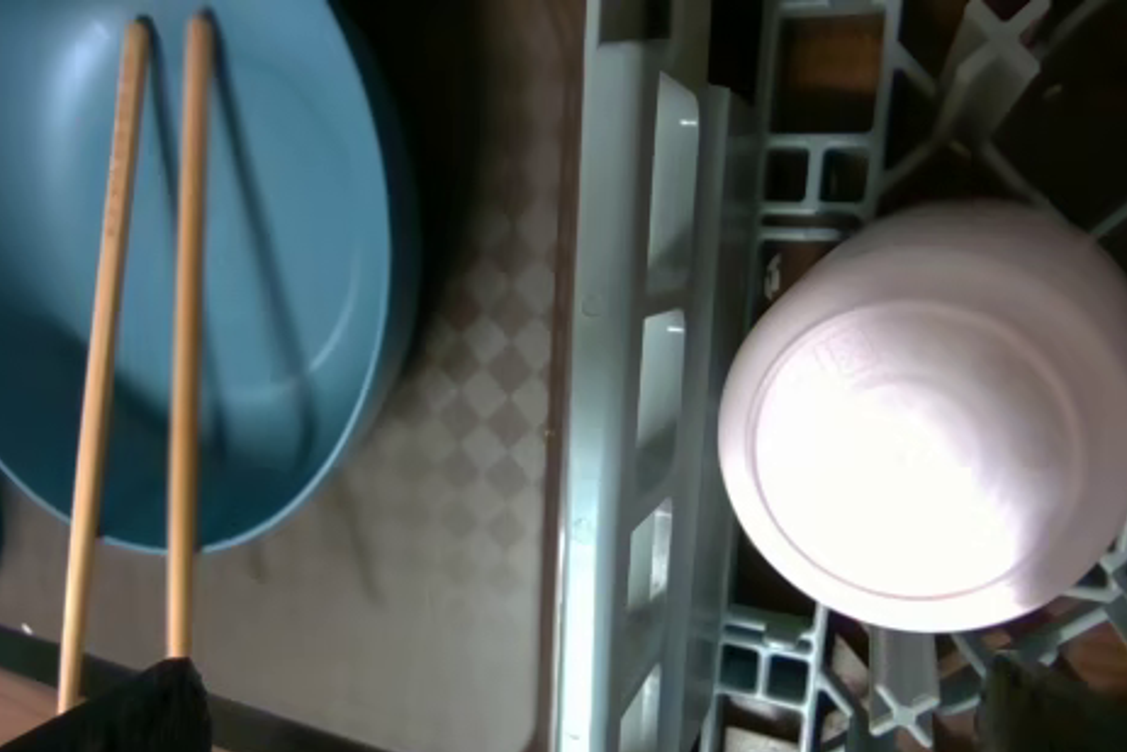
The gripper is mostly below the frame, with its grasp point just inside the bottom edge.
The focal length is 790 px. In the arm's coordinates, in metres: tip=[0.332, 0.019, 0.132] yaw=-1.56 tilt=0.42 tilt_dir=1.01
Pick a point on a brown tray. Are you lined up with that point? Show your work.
Brown tray: at (373, 629)
Where the gripper would land: (728, 496)
Error right in the image ≈ -0.133 m
Error up in the image ≈ -0.077 m
Image right, in the arm's axes = (cos(yaw), sin(yaw)) = (cos(-1.56), sin(-1.56)) = (0.011, -1.000)
Image up, in the arm's axes = (-sin(yaw), cos(yaw)) = (1.000, 0.011)
Move = error right · image right + error up · image up = -0.133 · (0.011, -1.000) + (-0.077) · (1.000, 0.011) = (-0.078, 0.132) m
New position = tip + move = (0.332, 0.019) + (-0.078, 0.132) = (0.254, 0.151) m
Length of the move = √((-0.078)² + 0.132²) = 0.153 m
Lined up (within 0.02 m)? 0.153 ≥ 0.02, so no
